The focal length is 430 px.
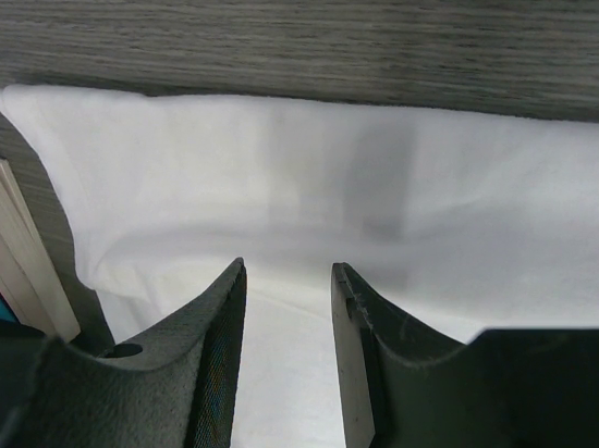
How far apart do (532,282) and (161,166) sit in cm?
14.5

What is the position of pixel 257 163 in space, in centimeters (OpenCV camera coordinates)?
(-1.6, -2.3, 15.9)

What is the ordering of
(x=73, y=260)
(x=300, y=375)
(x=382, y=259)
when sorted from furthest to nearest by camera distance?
(x=73, y=260), (x=300, y=375), (x=382, y=259)

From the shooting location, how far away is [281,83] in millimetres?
145

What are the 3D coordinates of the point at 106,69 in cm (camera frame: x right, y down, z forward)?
(-7.9, -6.4, 17.3)

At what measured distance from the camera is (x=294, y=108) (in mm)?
145

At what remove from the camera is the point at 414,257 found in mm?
150

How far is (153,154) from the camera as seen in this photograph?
17.6 cm

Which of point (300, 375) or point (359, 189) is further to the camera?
point (300, 375)

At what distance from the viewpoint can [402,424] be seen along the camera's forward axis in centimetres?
6.1

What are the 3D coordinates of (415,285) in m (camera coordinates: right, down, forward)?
(0.042, 0.022, 0.154)

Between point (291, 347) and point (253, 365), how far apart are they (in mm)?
37

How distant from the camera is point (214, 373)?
0.082 m

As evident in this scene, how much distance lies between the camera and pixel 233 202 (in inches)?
6.87

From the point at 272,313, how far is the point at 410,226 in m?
0.090

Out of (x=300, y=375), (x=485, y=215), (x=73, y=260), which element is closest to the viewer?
(x=485, y=215)

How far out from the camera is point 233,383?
109 mm

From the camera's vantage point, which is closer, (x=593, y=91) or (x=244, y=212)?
(x=593, y=91)

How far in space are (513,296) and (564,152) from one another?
0.166 ft

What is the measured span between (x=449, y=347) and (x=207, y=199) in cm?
12.5

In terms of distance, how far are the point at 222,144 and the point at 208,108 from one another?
0.046ft

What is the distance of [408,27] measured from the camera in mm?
119
